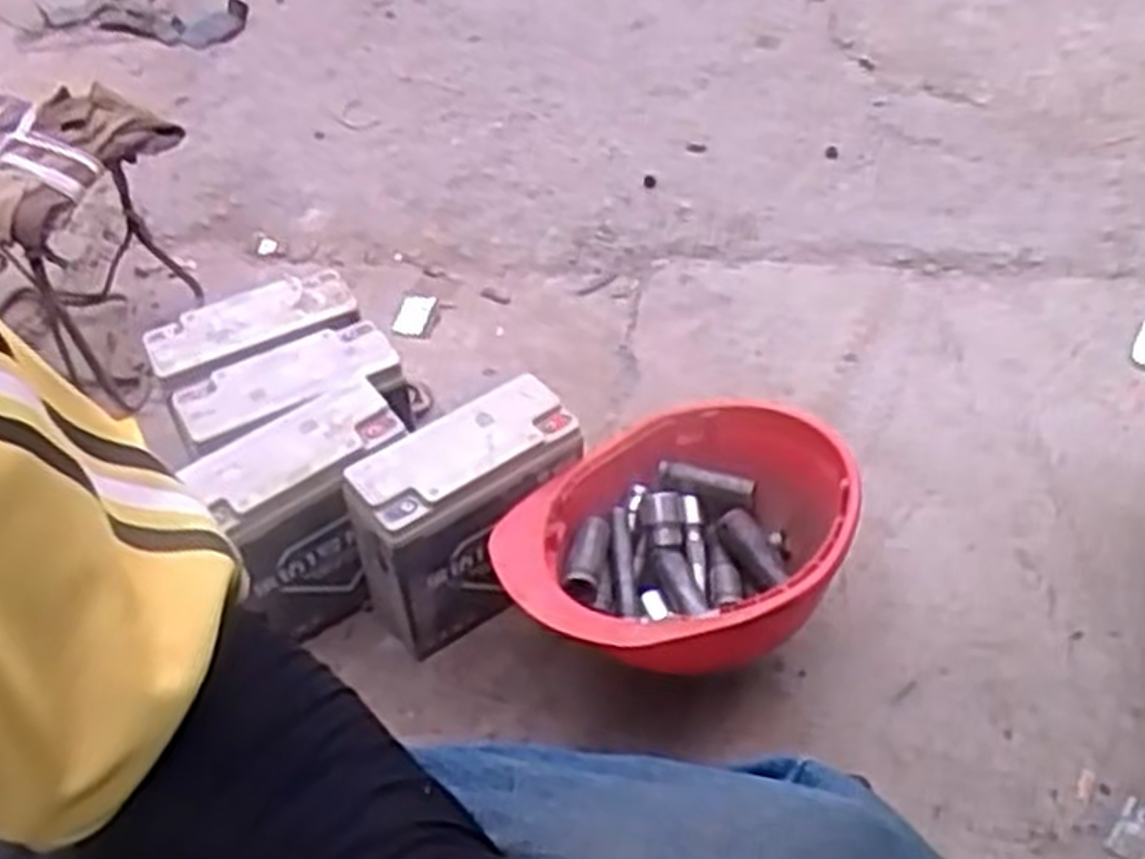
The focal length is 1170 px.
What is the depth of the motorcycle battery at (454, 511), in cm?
92.6
